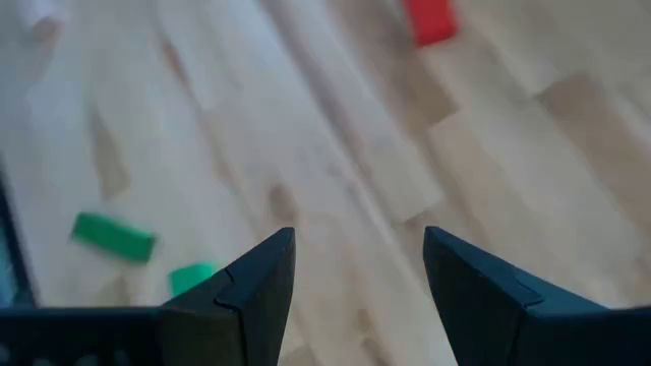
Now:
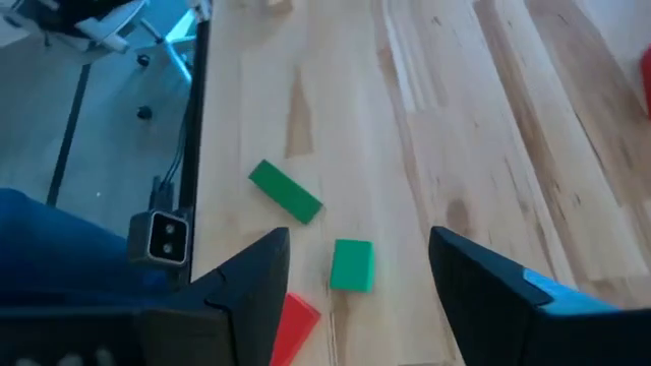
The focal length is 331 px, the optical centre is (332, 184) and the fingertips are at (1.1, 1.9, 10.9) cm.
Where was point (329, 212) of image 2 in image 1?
[165, 243]
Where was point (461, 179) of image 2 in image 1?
[273, 164]
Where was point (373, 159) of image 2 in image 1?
[188, 172]
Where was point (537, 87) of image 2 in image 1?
[328, 57]
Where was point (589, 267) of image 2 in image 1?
[398, 210]
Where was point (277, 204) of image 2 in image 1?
[112, 252]
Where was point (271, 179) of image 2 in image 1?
[98, 228]
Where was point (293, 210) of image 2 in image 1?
[130, 253]
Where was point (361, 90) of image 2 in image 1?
[157, 100]
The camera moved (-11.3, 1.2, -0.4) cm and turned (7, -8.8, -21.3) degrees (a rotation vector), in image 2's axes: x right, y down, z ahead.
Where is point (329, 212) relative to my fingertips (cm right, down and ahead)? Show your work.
Match in image 1: (165, 243)
Lens distortion: small
Without the rotation = (165, 243) rotated by (-7, 8.8, 21.3) degrees = (205, 226)
Shift in x = 205 − 329 = -124 px
Pixels from centre = 205 − 332 = -127 px
Depth = (focal length × move right − pixels from centre × move ahead) / shift = (331 × (-11.3) − (-127) × (-0.4)) / (-124) = (-3740.3 − 50.8) / (-124) = -3791.1 / (-124) = 30.6 cm
Right of the camera = (x − centre x) × depth / focal length = (329 − 332) × 30.6 / 331 = -0.3 cm
Down from the camera = (y − centre y) × depth / focal length = (212 − 184) × 30.6 / 331 = 2.6 cm
From the fingertips = (right, down, depth) − fingertips = (-0.3, 2.6, 30.6) − (1.1, 1.9, 10.9) = (-1.4, 0.7, 19.7) cm
If I closed now, would that point be between the fingertips? no
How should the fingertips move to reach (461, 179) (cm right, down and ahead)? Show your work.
Match in image 1: (273, 164)
Lens distortion: small
Without the rotation = (273, 164) rotated by (-7, 8.8, 21.3) degrees = (327, 193)
Shift in x = 327 − 461 = -134 px
Pixels from centre = 327 − 332 = -5 px
Depth = (focal length × move right − pixels from centre × move ahead) / shift = (331 × (-11.3) − (-5) × (-0.4)) / (-134) = (-3740.3 − 2) / (-134) = -3742.3 / (-134) = 27.9 cm
Right of the camera = (x − centre x) × depth / focal length = (461 − 332) × 27.9 / 331 = 10.9 cm
Down from the camera = (y − centre y) × depth / focal length = (179 − 184) × 27.9 / 331 = -0.4 cm
From the fingertips = (right, down, depth) − fingertips = (10.9, -0.4, 27.9) − (1.1, 1.9, 10.9) = (9.8, -2.3, 17.0) cm
If I closed now, would that point be between the fingertips? no
